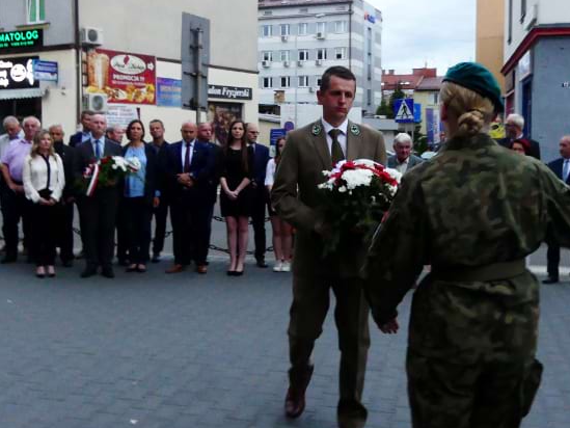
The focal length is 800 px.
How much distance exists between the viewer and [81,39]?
28059mm

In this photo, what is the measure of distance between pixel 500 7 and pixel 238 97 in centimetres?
1281

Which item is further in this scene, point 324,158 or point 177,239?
point 177,239

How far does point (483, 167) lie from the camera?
2925 mm

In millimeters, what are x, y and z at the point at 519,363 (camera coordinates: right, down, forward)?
(878, 558, 2970)

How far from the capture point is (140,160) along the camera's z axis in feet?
36.5

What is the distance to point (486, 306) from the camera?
2924 millimetres

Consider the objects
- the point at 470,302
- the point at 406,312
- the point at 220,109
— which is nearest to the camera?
the point at 470,302

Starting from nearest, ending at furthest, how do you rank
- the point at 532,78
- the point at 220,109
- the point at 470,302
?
1. the point at 470,302
2. the point at 532,78
3. the point at 220,109

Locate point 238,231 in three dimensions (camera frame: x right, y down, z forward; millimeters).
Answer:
(-635, 233, 10948)

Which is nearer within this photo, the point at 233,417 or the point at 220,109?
the point at 233,417

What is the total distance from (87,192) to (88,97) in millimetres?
12281

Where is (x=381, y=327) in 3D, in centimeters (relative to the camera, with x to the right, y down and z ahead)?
(40, 47, 332)

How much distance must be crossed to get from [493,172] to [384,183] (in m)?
1.47

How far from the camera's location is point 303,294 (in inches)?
186

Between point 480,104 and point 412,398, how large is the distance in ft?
3.81

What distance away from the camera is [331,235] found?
437cm

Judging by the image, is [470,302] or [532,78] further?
[532,78]

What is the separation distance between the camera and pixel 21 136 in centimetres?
1207

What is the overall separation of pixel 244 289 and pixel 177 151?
2428 mm

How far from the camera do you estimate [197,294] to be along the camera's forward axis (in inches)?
371

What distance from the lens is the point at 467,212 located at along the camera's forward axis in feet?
9.43

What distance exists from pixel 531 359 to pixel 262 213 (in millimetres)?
8416
